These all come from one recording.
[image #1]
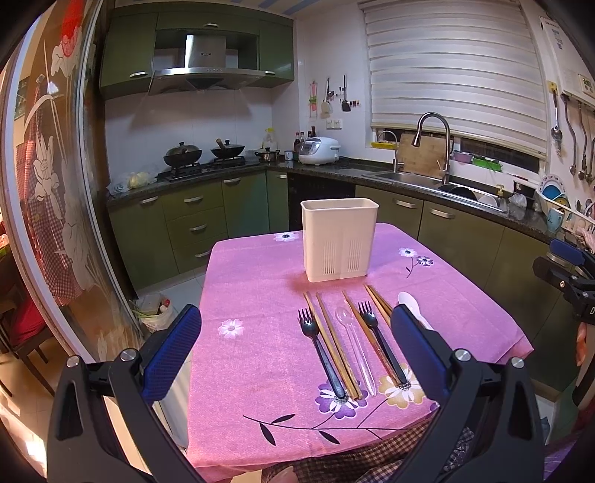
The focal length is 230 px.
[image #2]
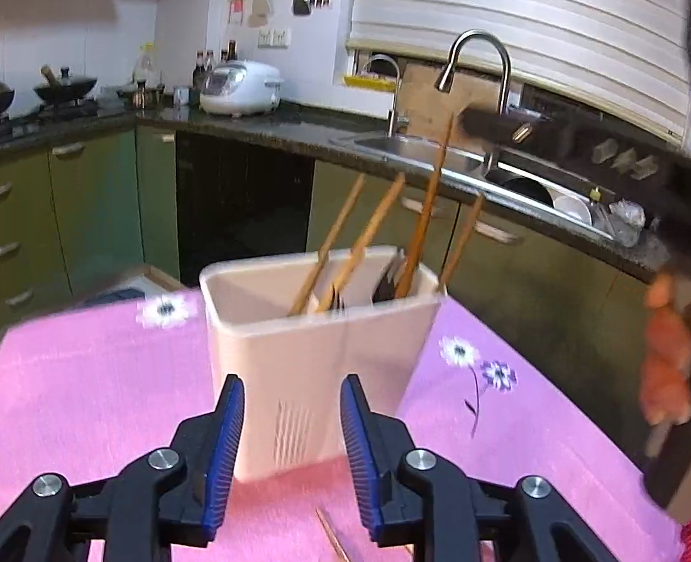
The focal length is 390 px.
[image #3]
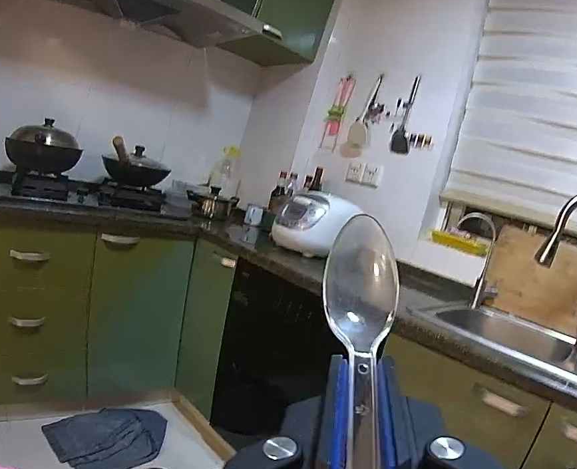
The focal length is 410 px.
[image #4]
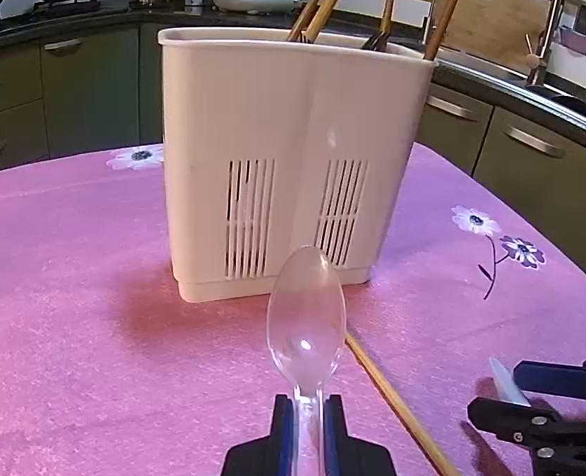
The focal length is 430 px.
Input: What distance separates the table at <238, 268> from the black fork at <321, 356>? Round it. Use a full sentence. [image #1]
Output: The distance of the table at <238, 268> from the black fork at <321, 356> is about 0.3 meters.
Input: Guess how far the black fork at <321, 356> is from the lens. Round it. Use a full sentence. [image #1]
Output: In camera coordinates, the black fork at <321, 356> has a depth of 0.3 meters.
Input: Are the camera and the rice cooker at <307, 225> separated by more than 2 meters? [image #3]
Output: No
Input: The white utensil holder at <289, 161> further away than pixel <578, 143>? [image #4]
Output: No
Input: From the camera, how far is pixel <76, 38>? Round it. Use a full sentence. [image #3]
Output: In camera coordinates, pixel <76, 38> has a depth of 1.5 meters.
